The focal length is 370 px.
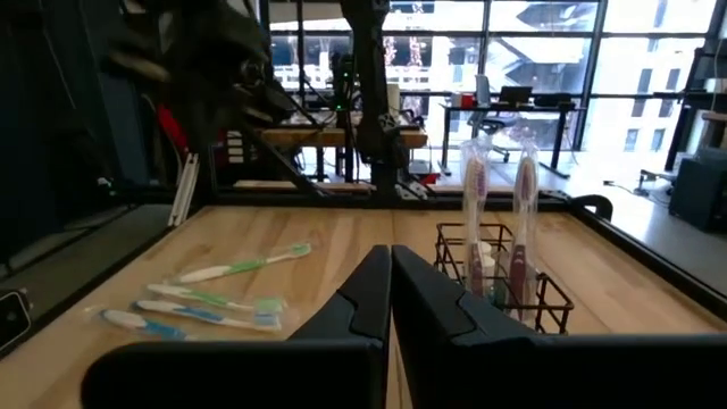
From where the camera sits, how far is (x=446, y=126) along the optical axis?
4.170 meters

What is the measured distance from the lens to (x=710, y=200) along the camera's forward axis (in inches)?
100.73

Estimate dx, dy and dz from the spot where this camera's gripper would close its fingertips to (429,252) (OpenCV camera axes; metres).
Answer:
(0.091, 0.059, 0.442)

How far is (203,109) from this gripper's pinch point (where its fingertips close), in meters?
0.313

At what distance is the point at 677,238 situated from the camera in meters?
2.483

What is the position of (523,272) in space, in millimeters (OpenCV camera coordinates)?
(119, 53, 270)

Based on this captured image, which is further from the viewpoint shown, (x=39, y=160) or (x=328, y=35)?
(x=328, y=35)

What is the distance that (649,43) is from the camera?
385.7 centimetres

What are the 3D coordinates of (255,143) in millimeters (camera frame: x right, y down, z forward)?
(-203, -108, 701)

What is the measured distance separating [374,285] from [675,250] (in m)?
2.988

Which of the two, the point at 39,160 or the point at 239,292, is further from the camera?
the point at 39,160

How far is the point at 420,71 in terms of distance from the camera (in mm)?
4226

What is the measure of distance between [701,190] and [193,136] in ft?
11.427

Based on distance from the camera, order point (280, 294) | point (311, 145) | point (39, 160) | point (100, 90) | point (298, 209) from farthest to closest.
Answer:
point (100, 90)
point (39, 160)
point (311, 145)
point (298, 209)
point (280, 294)

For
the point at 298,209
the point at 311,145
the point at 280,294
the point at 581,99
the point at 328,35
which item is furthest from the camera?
the point at 581,99

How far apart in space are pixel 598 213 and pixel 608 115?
4.235 meters

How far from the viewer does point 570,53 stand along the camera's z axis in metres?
4.003

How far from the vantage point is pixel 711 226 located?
2590mm

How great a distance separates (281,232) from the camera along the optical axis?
0.612 m

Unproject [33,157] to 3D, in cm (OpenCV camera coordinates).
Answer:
(-203.3, -26.8, 225.6)

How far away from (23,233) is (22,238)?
27mm

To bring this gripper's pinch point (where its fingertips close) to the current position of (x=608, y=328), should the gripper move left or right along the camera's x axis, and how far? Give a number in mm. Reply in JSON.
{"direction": "right", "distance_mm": 249}

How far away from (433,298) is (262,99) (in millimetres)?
394

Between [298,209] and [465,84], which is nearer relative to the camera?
[298,209]

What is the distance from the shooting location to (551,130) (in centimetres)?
404.7

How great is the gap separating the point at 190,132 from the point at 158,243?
29.6 cm

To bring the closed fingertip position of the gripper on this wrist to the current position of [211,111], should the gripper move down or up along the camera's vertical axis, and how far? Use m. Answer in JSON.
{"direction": "up", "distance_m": 0.106}
